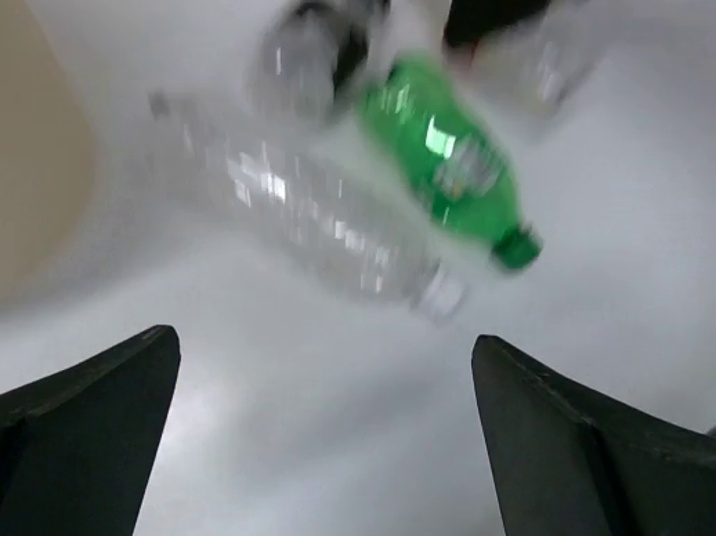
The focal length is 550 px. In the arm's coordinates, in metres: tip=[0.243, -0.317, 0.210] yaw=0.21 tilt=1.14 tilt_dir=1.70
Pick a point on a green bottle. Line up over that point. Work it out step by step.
Green bottle: pixel (448, 155)
Going straight down, the gripper lands at: (282, 388)
Offset right in the image: about 0.094 m
Offset up in the image: about 0.139 m
Image right, in the arm's axes = (cos(yaw), sin(yaw)) = (cos(0.21), sin(0.21)) = (0.978, 0.208)
Image up, in the arm's axes = (-sin(yaw), cos(yaw)) = (-0.208, 0.978)
Move = offset right * image right + offset up * image up = 0.094 * (0.978, 0.208) + 0.139 * (-0.208, 0.978) = (0.063, 0.155) m
Target = tip + move = (0.243, -0.317) + (0.063, 0.155) = (0.306, -0.162) m
Distance to move = sqrt(0.063^2 + 0.155^2) = 0.167 m
Already lined up (within 0.02 m)? 0.167 >= 0.02, so no
